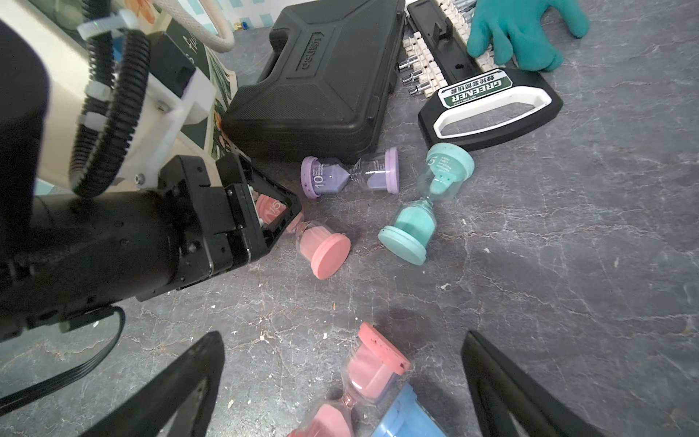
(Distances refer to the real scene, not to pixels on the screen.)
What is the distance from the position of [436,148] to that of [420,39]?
0.661ft

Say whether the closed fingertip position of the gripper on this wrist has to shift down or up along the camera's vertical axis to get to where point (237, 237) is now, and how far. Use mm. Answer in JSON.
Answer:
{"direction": "up", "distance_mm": 36}

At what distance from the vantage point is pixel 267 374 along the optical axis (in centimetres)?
22.1

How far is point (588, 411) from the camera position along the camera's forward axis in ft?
0.517

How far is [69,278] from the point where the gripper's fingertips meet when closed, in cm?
11.8

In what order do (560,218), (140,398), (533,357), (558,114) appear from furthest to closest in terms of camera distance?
1. (558,114)
2. (560,218)
3. (533,357)
4. (140,398)

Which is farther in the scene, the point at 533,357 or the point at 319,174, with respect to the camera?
the point at 319,174

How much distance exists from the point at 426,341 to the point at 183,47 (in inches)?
14.51

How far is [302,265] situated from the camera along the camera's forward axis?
10.14 inches

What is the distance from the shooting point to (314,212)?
0.283 m

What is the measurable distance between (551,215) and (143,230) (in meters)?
0.297

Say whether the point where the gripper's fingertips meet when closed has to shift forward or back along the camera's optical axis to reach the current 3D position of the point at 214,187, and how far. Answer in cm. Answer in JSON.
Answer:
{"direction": "forward", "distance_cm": 5.2}

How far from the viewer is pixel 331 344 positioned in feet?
0.712

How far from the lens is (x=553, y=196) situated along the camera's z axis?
0.217 metres

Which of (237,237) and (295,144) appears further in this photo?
(295,144)

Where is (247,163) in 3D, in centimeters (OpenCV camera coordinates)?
(-7.2, -3.3, 18.2)

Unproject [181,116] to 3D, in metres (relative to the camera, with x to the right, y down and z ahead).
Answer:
(-0.105, -0.057, 0.158)

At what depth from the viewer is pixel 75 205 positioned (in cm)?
11.0

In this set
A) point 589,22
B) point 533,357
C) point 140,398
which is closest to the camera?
point 140,398

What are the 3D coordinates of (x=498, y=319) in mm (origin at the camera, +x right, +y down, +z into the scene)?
(121, 79, 191)

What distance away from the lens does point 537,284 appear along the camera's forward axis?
0.635ft

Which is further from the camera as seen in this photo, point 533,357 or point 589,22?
point 589,22

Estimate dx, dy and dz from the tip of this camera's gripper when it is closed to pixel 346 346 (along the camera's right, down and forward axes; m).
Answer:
(0.002, 0.059, 0.118)

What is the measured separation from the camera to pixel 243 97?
30.5 cm

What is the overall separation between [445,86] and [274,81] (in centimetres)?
20.6

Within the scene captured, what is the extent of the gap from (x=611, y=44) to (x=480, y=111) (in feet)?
0.520

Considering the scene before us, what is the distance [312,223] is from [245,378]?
0.148 meters
